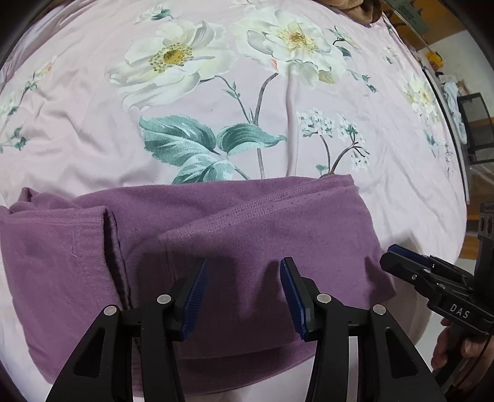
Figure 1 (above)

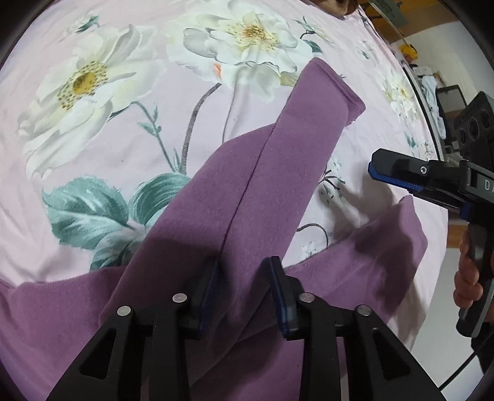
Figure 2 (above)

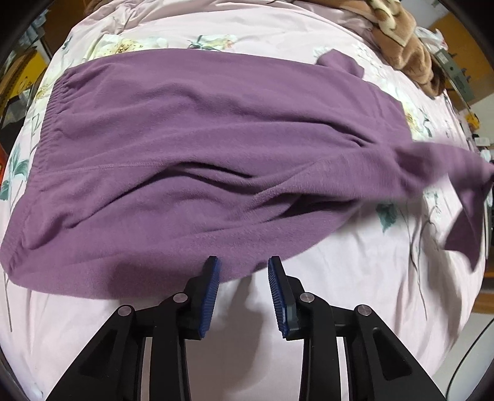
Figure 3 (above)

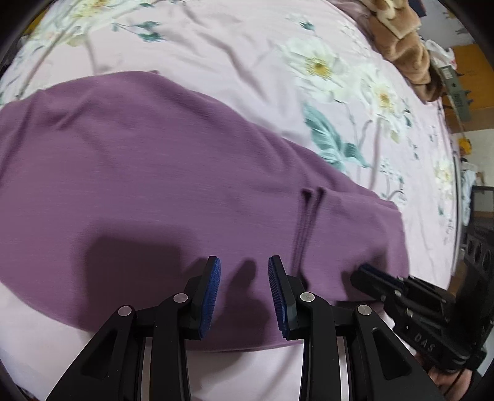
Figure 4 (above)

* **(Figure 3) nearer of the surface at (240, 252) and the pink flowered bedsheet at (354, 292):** The surface at (240, 252)
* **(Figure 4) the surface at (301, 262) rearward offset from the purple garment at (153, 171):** 27 mm
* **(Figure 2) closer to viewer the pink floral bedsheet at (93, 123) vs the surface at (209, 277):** The surface at (209, 277)
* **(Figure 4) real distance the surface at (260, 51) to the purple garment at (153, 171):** 174 mm
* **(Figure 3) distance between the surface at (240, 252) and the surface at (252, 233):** 17 mm
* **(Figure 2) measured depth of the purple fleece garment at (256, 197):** 122 mm
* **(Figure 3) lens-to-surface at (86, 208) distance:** 120 mm
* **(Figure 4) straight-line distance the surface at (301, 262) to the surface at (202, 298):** 96 mm
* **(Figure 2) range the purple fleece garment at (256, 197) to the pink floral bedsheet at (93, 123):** 151 mm
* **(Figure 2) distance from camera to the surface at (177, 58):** 141 mm
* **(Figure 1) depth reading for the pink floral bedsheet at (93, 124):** 125 mm
